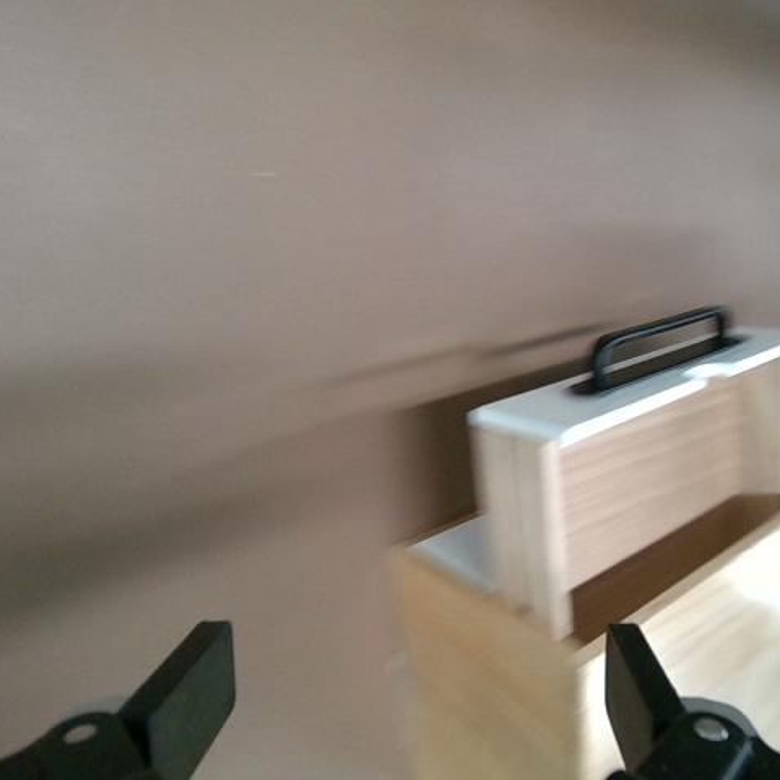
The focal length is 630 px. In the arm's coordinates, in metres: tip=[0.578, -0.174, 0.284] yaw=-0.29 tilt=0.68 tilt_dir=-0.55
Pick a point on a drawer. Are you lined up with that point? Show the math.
Drawer: at (636, 472)
Spot straight below the gripper: (154, 414)
Gap right in the image: about 0.369 m
Gap up in the image: about -0.108 m
Image right, in the arm's axes = (cos(yaw), sin(yaw)) = (cos(-0.29), sin(-0.29)) = (0.958, -0.286)
Image up, in the arm's axes = (-sin(yaw), cos(yaw)) = (0.286, 0.958)
Move = gap right * image right + gap up * image up = 0.369 * (0.958, -0.286) + (-0.108) * (0.286, 0.958) = (0.323, -0.209) m
Goal = tip + move = (0.578, -0.174) + (0.323, -0.209) = (0.901, -0.383) m
Length of the move = sqrt(0.323^2 + (-0.209)^2) = 0.385 m
Lined up (within 0.02 m)? 0.385 >= 0.02, so no
